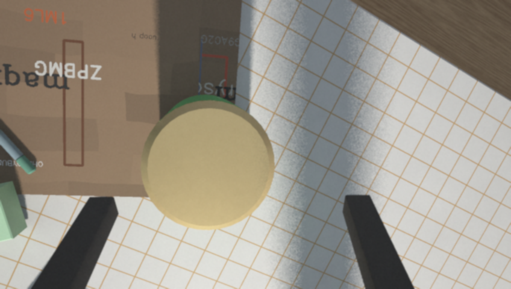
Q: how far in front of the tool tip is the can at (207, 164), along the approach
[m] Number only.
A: 0.052
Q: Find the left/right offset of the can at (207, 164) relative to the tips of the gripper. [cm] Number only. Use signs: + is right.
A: -1.6
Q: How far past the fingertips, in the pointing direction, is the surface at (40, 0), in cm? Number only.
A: 17.7
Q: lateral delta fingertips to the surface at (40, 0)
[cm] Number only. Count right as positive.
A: -14.9
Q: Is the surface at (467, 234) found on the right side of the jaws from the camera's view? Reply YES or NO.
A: YES
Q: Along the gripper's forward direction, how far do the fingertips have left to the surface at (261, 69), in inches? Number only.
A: 7.2
